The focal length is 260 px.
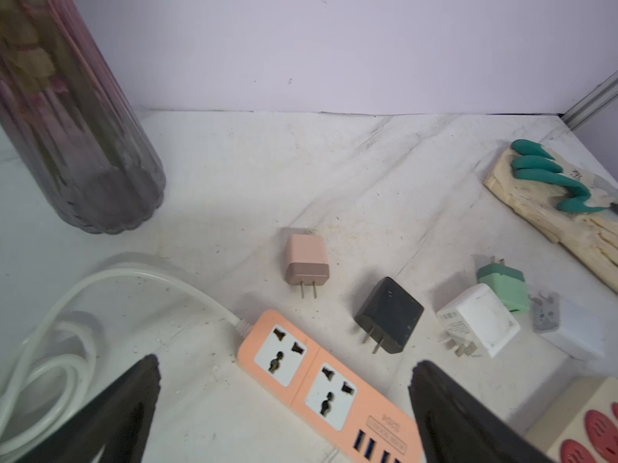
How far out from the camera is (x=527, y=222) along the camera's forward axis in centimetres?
41.5

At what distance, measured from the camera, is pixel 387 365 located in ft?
0.86

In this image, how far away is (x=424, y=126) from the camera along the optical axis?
1.525 ft

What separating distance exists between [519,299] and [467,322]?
0.09m

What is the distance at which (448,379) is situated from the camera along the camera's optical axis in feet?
0.27

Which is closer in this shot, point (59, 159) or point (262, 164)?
point (59, 159)

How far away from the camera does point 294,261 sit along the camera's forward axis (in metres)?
0.26

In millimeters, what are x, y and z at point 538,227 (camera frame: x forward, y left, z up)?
(409, -332, 6)

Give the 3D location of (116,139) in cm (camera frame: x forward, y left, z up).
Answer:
(19.2, 15.1, 6.7)

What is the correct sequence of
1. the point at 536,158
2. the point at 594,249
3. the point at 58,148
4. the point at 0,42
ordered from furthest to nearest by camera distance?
1. the point at 536,158
2. the point at 594,249
3. the point at 58,148
4. the point at 0,42

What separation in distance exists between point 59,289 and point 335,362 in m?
0.25

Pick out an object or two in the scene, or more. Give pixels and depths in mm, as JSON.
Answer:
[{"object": "small framed label", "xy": [383, 430], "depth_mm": 214}, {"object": "orange power strip", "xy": [309, 384], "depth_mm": 213}, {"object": "white charger", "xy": [477, 320], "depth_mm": 276}]

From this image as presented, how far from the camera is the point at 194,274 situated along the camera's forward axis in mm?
253

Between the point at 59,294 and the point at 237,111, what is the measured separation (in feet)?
0.95

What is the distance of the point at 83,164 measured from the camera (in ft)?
0.62

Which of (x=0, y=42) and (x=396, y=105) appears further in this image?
(x=396, y=105)

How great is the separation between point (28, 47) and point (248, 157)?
0.22 m

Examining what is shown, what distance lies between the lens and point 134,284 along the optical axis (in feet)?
0.77
